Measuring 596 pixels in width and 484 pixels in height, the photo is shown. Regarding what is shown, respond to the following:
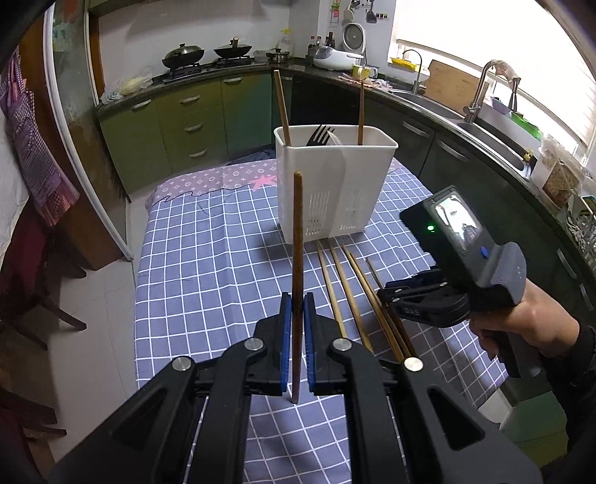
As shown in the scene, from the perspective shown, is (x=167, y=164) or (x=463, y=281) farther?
(x=167, y=164)

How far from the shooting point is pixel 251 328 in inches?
10.00

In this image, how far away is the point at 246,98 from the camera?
140.8cm

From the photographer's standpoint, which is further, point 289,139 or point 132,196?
point 132,196

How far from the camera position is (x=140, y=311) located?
9.80 inches

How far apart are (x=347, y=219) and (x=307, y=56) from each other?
1.83m

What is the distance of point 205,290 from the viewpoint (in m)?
0.28

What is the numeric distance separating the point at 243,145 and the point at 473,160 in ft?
5.34

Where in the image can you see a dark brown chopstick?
(297, 261)

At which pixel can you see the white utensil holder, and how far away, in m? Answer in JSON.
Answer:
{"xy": [335, 186], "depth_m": 0.267}

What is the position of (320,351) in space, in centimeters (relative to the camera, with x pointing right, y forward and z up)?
(1.0, 8.2, -4.2)

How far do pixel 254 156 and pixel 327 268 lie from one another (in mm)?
1718

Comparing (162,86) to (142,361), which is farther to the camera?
(162,86)

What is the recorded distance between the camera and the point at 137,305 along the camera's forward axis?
25.4 centimetres

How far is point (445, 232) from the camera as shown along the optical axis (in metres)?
0.15

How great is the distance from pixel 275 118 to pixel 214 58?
824 mm

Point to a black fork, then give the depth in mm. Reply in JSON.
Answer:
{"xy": [319, 135], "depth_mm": 266}

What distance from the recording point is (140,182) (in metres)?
1.40

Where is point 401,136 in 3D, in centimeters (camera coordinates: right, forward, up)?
(45.0, 82.3, 45.8)

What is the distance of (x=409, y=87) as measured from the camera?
103.5cm
